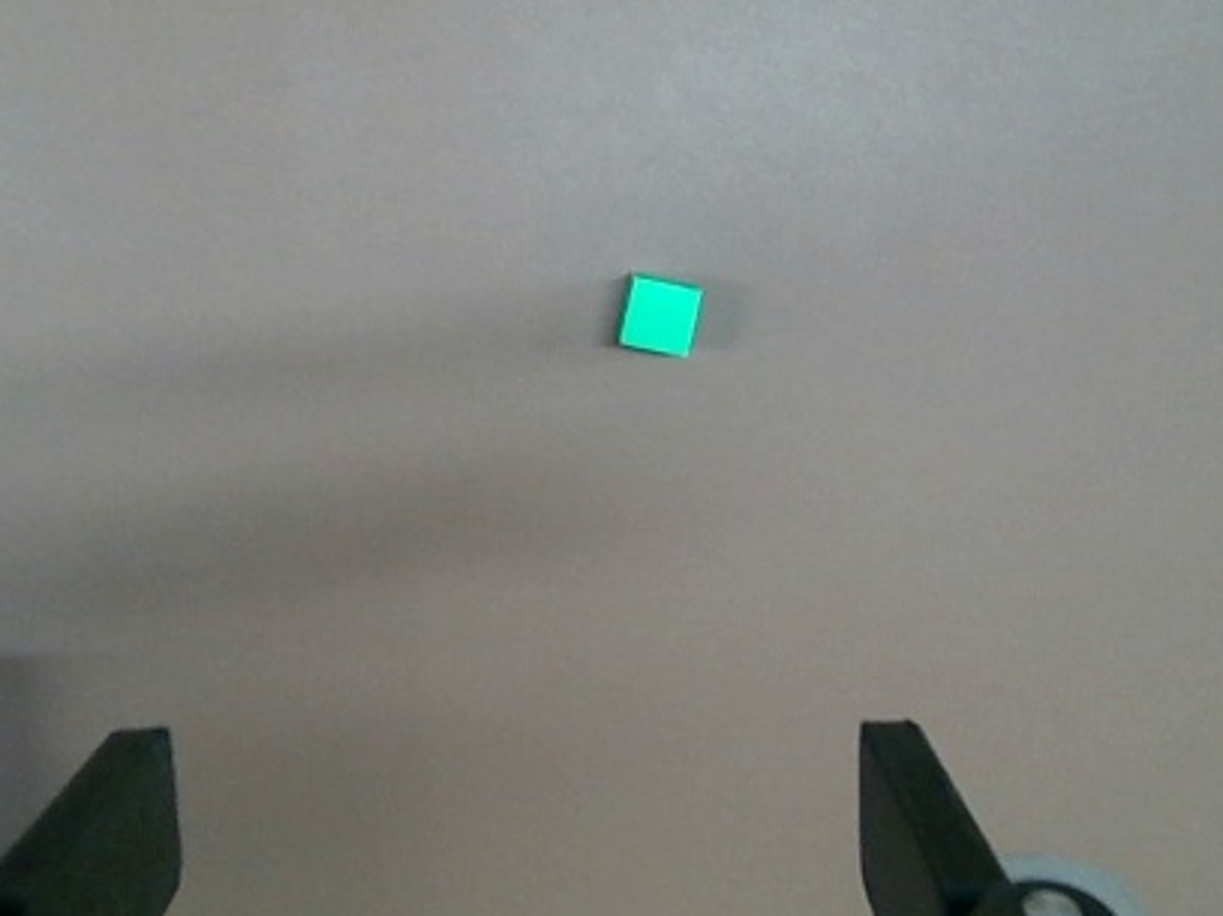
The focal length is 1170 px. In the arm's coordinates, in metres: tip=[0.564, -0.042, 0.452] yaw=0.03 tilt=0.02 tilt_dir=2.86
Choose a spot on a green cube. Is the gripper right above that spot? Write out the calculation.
Green cube: at (662, 316)
Where the gripper would land: (582, 335)
Gap right in the image ~ 0.041 m
Gap up in the image ~ 0.013 m
Image right, in the arm's axes = (cos(yaw), sin(yaw)) = (cos(0.03), sin(0.03)) = (1.000, 0.030)
Image up, in the arm's axes = (-sin(yaw), cos(yaw)) = (-0.030, 1.000)
Move = gap right * image right + gap up * image up = 0.041 * (1.000, 0.030) + 0.013 * (-0.030, 1.000) = (0.041, 0.014) m
Goal = tip + move = (0.564, -0.042) + (0.041, 0.014) = (0.605, -0.028) m
Length of the move = sqrt(0.041**2 + 0.014**2) = 0.043 m
Lined up (within 0.02 m)? 0.043 >= 0.02, so no
